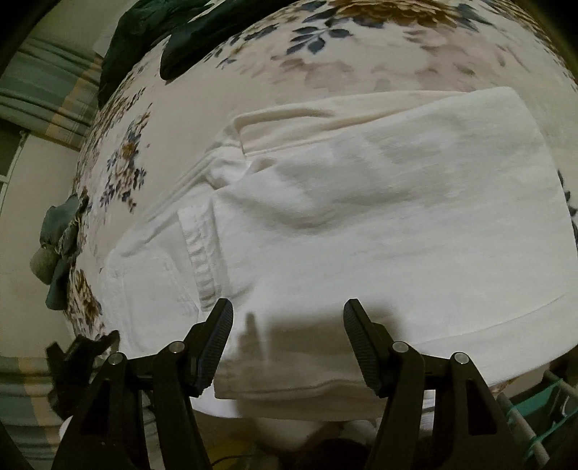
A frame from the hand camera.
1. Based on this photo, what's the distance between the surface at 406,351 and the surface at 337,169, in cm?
10.0 cm
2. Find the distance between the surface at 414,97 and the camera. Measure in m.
0.111 m
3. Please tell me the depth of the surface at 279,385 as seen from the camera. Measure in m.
0.119 m
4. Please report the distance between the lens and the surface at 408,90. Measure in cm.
11.3 cm
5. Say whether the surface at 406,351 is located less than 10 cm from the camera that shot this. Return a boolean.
True
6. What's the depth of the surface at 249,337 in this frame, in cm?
13.5 cm
